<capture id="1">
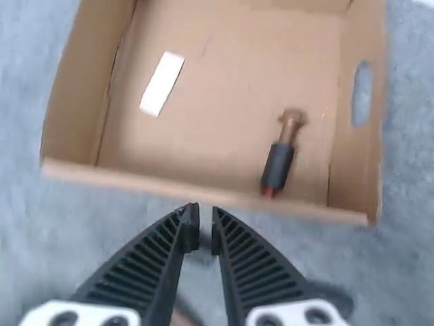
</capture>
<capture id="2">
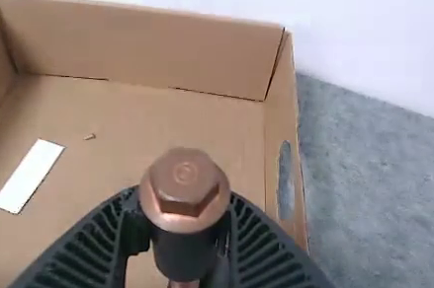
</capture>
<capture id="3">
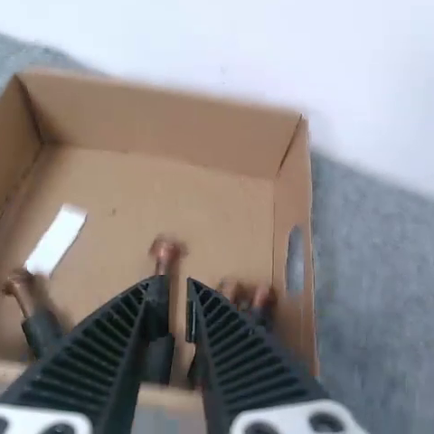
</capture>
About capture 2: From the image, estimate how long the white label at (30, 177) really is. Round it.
0.05 m
